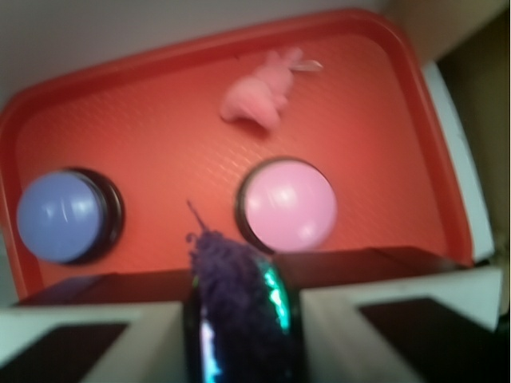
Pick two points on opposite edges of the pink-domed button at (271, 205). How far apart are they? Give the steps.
True span ≈ 7.9 cm
Edges: (237, 205), (336, 205)
Span in the image = 336 - 237 = 99 px
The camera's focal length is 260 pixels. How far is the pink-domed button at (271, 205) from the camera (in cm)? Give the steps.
Depth = focal length · true span / span in the image = 260 · 7.9 / 99 = 20.7 cm
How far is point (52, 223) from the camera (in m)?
0.20
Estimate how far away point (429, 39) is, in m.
0.22
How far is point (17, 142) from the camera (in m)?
0.23
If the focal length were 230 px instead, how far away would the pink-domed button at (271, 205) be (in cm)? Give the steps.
Depth = focal length · true span / span in the image = 230 · 7.9 / 99 = 18.4 cm
